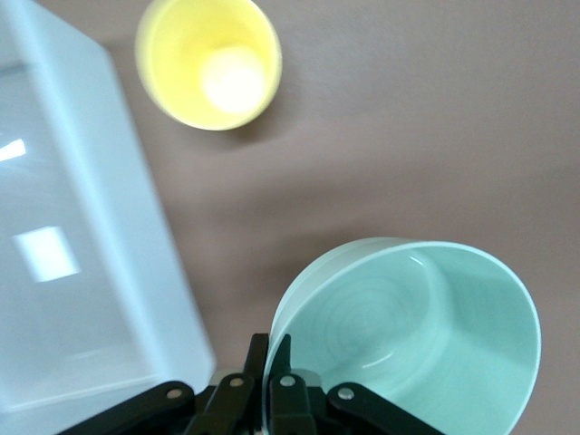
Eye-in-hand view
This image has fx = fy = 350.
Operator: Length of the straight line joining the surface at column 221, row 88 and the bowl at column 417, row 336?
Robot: 22.3 centimeters
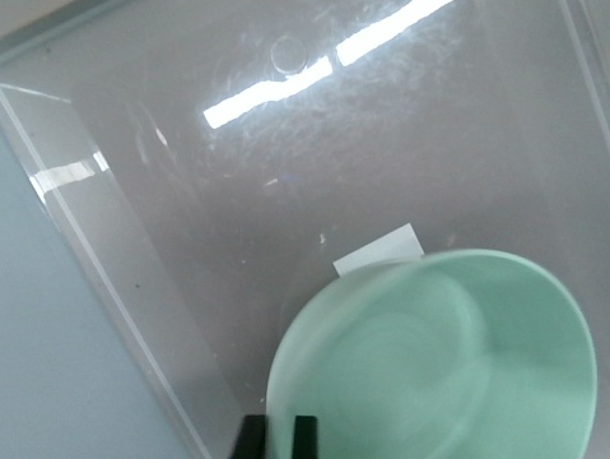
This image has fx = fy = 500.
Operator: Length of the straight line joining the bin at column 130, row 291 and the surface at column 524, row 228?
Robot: 16.0 centimeters
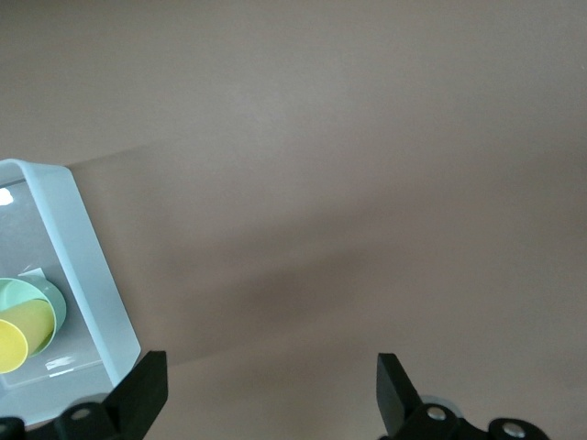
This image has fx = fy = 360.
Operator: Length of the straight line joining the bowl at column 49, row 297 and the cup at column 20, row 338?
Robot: 7.7 centimeters
